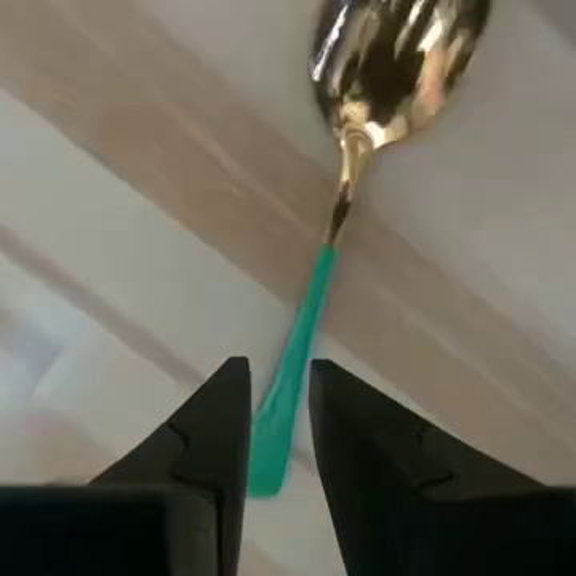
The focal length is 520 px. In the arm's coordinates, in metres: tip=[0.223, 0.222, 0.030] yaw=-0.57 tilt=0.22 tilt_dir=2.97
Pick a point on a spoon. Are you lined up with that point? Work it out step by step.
Spoon: at (341, 208)
Where the gripper would land: (298, 294)
Offset right in the picture ≈ 0.010 m
Offset up in the picture ≈ 0.025 m
Picture right, in the arm's axes = (cos(yaw), sin(yaw)) = (cos(-0.57), sin(-0.57)) = (0.842, -0.540)
Picture up, in the arm's axes = (-sin(yaw), cos(yaw)) = (0.540, 0.842)
Move = offset right · picture right + offset up · picture up = 0.010 · (0.842, -0.540) + 0.025 · (0.540, 0.842) = (0.022, 0.016) m
Target = tip + move = (0.223, 0.222) + (0.022, 0.016) = (0.245, 0.238) m
Length of the move = √(0.022² + 0.016²) = 0.027 m
Lined up (within 0.02 m)? 0.027 ≥ 0.02, so no
